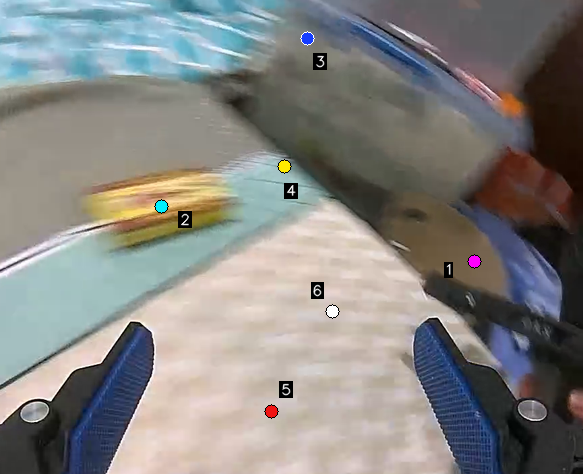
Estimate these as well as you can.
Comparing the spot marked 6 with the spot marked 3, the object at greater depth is the spot marked 3.
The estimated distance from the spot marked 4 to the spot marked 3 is 25.1 cm.
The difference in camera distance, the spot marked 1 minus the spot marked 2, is 28.5 cm.
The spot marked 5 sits 28.1 cm from the camera.
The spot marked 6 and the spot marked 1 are 36.8 cm apart.
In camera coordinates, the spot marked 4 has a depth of 51.2 cm.
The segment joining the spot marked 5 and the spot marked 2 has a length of 19.4 cm.
